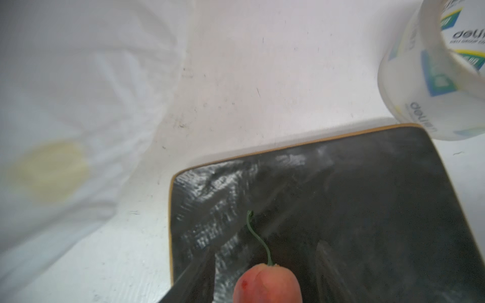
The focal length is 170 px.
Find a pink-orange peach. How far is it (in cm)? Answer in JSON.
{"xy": [266, 284], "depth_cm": 9.5}
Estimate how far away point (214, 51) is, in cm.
18.6
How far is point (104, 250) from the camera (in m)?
0.144
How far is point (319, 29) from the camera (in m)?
0.183
